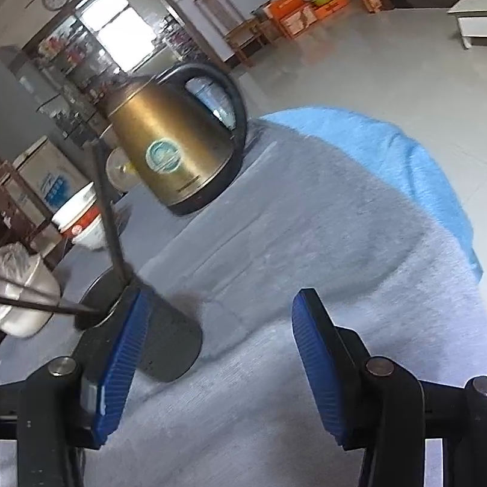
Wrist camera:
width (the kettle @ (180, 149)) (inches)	7.6
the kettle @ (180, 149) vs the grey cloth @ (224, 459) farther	kettle
